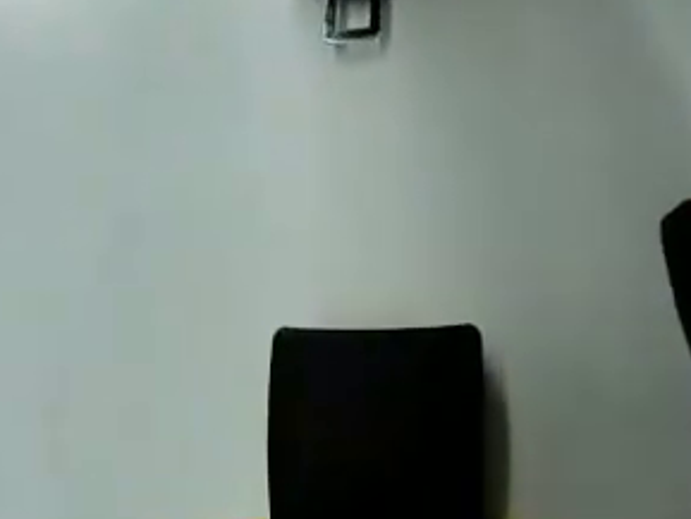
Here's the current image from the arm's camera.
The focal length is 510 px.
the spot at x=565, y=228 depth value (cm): 14.7
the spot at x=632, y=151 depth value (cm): 15.3
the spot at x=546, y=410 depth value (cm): 12.8
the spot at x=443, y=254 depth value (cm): 15.1
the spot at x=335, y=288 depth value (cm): 15.3
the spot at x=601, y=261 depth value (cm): 14.1
